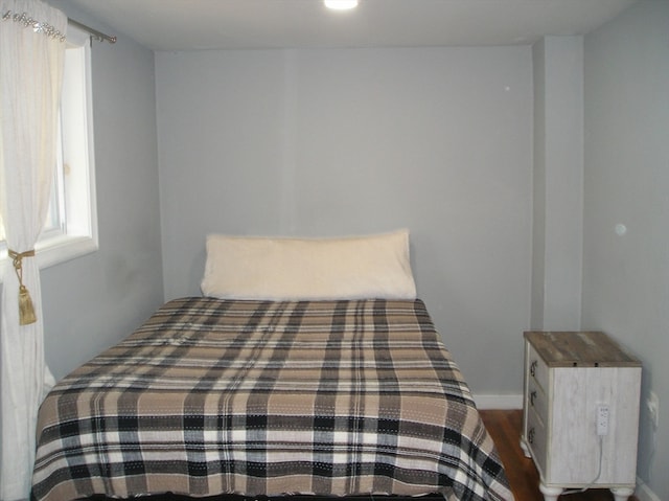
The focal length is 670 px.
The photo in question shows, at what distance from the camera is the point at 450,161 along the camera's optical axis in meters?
3.88

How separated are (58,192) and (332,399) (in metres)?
1.59

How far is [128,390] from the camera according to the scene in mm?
2309

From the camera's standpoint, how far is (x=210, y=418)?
2.20 meters

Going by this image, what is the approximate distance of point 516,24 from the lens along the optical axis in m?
3.23

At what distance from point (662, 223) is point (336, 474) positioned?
63.5 inches

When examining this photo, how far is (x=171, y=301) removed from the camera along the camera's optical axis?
12.0 ft

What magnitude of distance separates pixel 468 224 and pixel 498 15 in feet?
4.15

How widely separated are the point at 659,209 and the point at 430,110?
1.53 metres

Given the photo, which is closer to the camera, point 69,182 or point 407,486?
point 407,486

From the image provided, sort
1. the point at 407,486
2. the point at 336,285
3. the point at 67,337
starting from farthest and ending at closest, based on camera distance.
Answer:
the point at 336,285, the point at 67,337, the point at 407,486

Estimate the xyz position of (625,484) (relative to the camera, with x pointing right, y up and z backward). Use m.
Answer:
(1.21, -0.97, -2.79)

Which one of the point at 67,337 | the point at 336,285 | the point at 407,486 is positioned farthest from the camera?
the point at 336,285

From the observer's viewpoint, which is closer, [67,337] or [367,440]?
[367,440]

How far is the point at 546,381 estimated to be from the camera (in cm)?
290

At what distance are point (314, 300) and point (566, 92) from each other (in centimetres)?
174

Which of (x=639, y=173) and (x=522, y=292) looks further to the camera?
(x=522, y=292)

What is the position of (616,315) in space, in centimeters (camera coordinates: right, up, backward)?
(131, -30, -314)

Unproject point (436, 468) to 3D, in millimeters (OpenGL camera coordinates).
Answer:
(325, -693, -2145)

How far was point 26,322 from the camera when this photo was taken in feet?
7.41

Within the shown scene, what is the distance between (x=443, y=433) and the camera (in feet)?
7.09

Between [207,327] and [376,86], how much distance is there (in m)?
1.70

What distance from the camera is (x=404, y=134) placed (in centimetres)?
387
